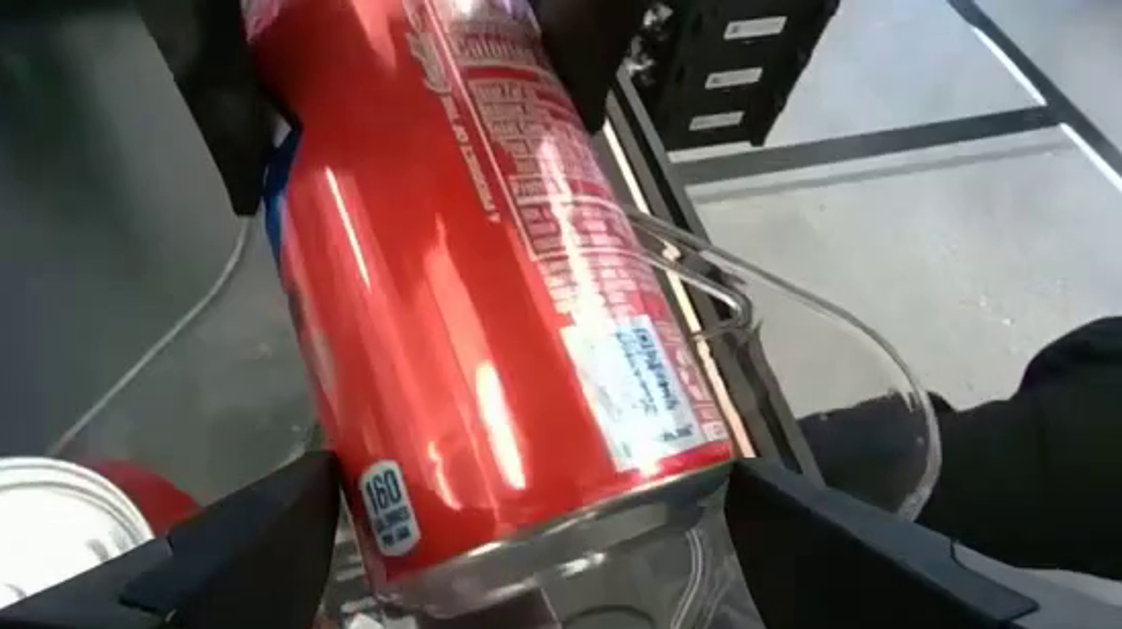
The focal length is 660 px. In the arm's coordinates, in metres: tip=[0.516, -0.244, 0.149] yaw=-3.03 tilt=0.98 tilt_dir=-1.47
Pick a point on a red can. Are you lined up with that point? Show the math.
Red can: pixel (516, 401)
Where the gripper would land if lowered straight down: (535, 489)
Offset right in the image ≈ -0.004 m
Offset up in the image ≈ -0.001 m
Image right, in the arm's axes = (cos(yaw), sin(yaw)) = (cos(-3.03), sin(-3.03)) = (-0.994, -0.111)
Image up, in the arm's axes = (-sin(yaw), cos(yaw)) = (0.111, -0.994)
Move = offset right × image right + offset up × image up = -0.004 × (-0.994, -0.111) + (-0.001) × (0.111, -0.994) = (0.004, 0.001) m
Target = tip + move = (0.516, -0.244) + (0.004, 0.001) = (0.520, -0.243) m
Distance to move = √(0.004² + 0.001²) = 0.004 m
Lined up (within 0.02 m)? 0.004 < 0.02, so yes
